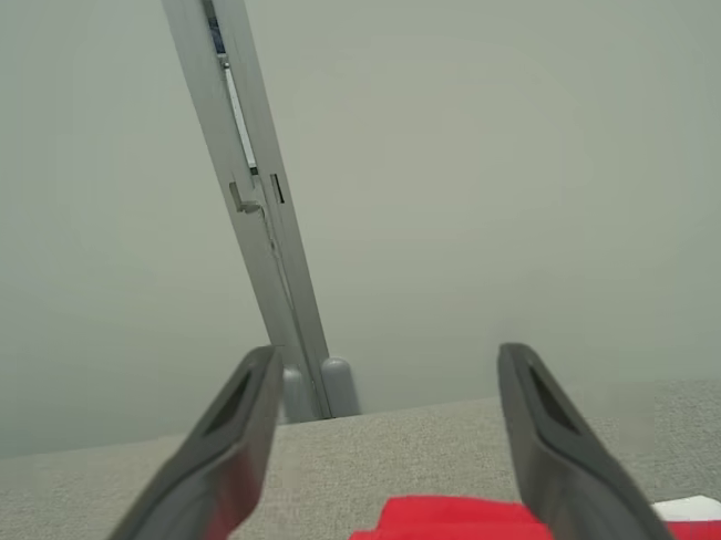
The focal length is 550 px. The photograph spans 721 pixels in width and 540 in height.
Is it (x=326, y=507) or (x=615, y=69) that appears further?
(x=615, y=69)

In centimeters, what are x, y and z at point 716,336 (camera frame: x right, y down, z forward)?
(44.4, 8.3, 66.4)

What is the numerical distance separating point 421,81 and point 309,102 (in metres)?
0.112

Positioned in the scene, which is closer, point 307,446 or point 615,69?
point 307,446

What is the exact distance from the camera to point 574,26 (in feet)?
1.706

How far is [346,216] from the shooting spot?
0.615m

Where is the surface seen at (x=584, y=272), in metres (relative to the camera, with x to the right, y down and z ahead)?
(0.260, 0.003, 0.632)

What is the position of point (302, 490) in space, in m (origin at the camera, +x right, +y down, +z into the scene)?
(-0.038, 0.146, 0.353)

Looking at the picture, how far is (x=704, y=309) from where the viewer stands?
646 millimetres

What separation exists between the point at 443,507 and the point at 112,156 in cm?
47.5

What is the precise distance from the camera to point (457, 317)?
66.9 centimetres

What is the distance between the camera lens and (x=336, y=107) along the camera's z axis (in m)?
0.561

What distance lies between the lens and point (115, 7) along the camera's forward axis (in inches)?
19.61

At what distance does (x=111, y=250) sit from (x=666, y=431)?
1.844 feet

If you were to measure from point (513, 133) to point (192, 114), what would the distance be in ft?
1.052

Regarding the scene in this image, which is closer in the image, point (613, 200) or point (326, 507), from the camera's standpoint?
point (326, 507)

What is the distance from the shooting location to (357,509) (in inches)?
12.96

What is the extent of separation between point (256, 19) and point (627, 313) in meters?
0.522

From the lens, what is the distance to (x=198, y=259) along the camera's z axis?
628 millimetres

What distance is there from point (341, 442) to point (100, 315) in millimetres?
396

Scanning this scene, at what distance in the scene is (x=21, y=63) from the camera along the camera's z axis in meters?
0.515
